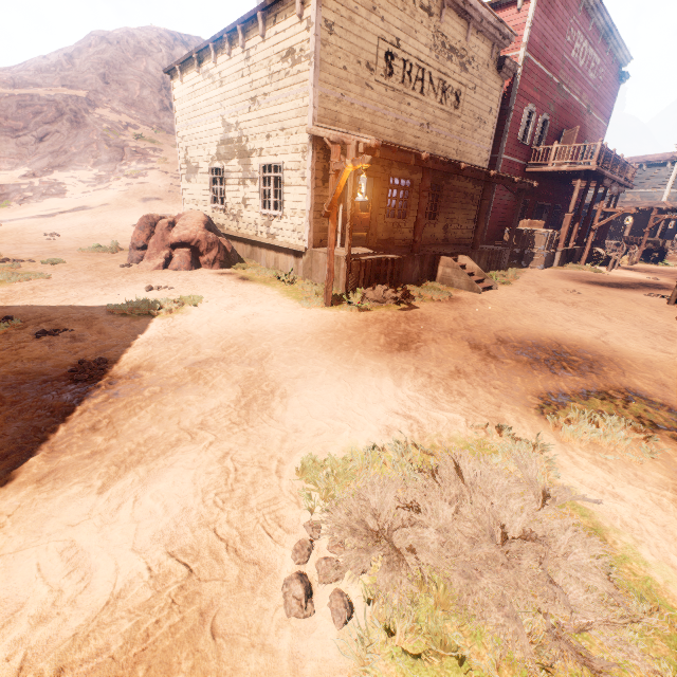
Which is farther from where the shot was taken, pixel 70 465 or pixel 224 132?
pixel 224 132

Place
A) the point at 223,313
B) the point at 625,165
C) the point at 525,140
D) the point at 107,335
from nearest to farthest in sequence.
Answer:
the point at 107,335
the point at 223,313
the point at 525,140
the point at 625,165

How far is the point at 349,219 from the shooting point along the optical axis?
842cm

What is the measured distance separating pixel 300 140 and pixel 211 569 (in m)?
10.0

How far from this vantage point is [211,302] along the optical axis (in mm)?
7797

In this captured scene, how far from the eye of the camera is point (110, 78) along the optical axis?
40.7 m

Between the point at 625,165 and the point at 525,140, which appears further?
the point at 625,165

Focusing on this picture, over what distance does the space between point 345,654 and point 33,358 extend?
17.7ft

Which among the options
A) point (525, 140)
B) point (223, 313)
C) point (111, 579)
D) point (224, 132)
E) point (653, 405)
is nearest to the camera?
point (111, 579)

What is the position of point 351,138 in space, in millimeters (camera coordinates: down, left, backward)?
(-4765, -314, -8047)

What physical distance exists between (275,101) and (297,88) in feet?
3.62

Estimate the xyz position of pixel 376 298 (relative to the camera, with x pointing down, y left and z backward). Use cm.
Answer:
(-90, -85, -771)

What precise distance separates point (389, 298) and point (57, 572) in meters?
7.29

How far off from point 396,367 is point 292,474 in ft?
8.82

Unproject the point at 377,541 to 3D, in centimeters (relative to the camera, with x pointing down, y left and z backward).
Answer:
(139, -26, -232)

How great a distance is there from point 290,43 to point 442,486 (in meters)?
11.2

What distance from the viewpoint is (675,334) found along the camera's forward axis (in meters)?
7.87

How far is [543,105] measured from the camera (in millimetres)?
17375

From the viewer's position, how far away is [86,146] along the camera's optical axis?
29797 mm

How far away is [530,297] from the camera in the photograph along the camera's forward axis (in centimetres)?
1058

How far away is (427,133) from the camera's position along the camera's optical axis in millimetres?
12070

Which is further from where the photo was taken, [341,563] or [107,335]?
[107,335]

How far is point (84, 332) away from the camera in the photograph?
18.5 ft
